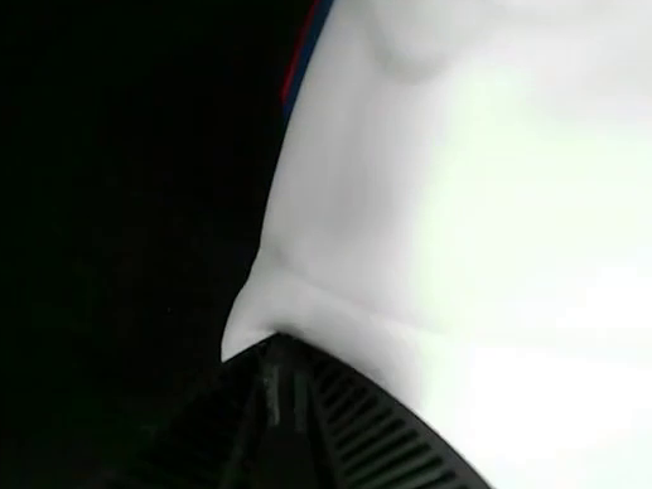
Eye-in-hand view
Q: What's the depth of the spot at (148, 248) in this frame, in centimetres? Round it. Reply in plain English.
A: The distance from the camera to the spot at (148, 248) is 18 cm.
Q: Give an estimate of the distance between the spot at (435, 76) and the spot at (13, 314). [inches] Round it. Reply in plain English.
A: Going straight from the spot at (435, 76) to the spot at (13, 314) covers 6 in.
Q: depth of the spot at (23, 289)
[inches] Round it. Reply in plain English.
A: From where the picture was taken, the spot at (23, 289) is about 7 in away.
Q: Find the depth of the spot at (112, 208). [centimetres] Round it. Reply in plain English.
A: The range from the camera to the spot at (112, 208) is 17 cm.
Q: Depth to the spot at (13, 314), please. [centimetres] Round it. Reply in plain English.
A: The spot at (13, 314) appears at a camera distance of 18 cm.
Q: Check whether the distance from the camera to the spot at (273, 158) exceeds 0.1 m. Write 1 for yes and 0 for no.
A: 1
